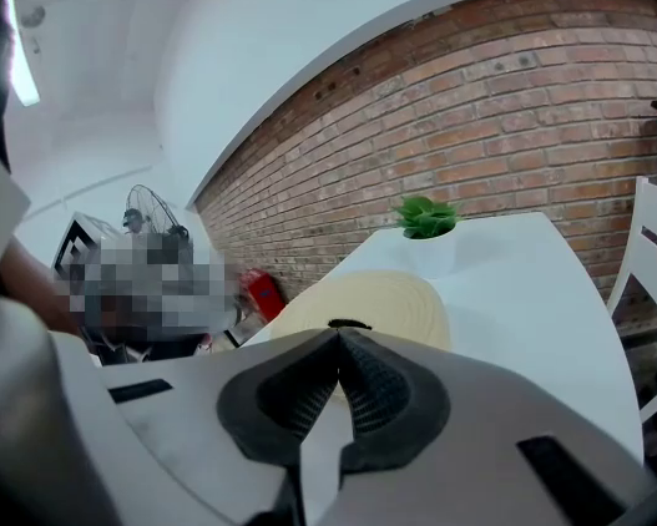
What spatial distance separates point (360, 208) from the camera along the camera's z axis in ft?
2.57

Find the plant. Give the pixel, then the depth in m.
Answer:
(428, 218), 0.306 m

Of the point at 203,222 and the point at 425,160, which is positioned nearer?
the point at 425,160

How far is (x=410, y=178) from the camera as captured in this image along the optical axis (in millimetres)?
594

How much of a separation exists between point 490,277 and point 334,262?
808 millimetres

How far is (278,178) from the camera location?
3.254ft

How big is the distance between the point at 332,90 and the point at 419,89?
347mm

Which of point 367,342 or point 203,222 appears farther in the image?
point 203,222

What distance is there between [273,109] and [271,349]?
3.289 feet

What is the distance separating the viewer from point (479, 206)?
49.9 centimetres

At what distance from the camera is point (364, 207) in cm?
76.8

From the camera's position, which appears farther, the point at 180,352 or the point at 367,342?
the point at 180,352

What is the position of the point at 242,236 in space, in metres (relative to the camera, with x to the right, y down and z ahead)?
(-0.777, -0.229, 1.614)

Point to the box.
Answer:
(368, 304)

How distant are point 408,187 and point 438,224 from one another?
1.231ft

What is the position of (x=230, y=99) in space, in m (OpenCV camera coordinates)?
(-0.544, -0.854, 0.727)

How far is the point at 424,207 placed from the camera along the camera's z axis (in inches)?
13.00

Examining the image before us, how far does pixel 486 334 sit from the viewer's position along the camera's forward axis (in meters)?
0.21

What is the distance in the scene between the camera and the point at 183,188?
1.78m
